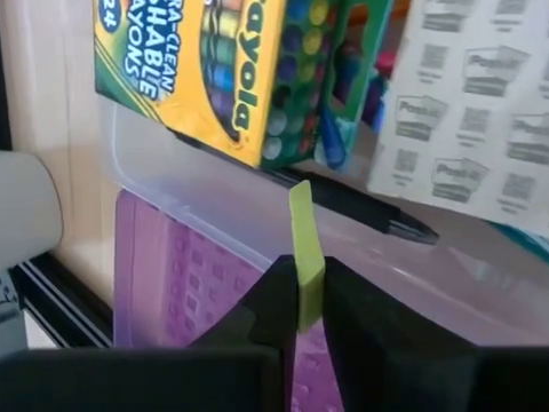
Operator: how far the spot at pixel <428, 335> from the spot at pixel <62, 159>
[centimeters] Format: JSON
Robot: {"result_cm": 31.7}
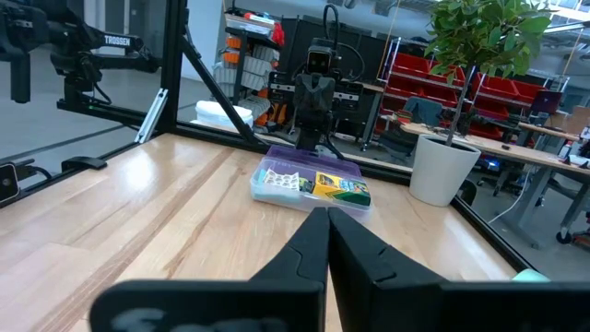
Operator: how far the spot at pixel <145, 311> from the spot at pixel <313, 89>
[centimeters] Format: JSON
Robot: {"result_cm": 51.5}
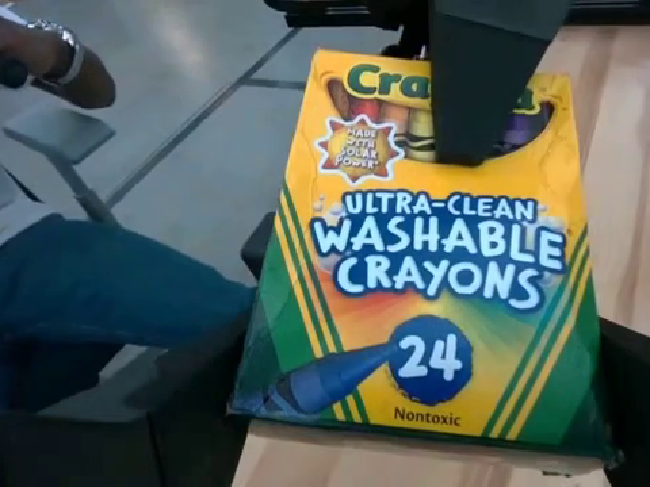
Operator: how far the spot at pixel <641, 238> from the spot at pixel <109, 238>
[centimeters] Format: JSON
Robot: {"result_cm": 72.1}
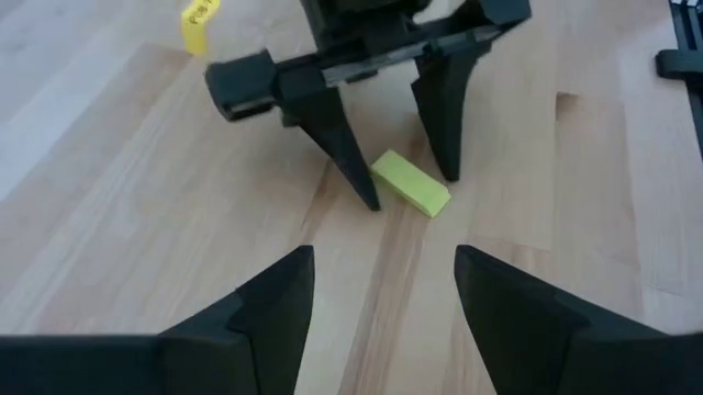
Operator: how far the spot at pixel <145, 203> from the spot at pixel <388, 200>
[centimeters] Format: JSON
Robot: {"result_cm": 15.0}
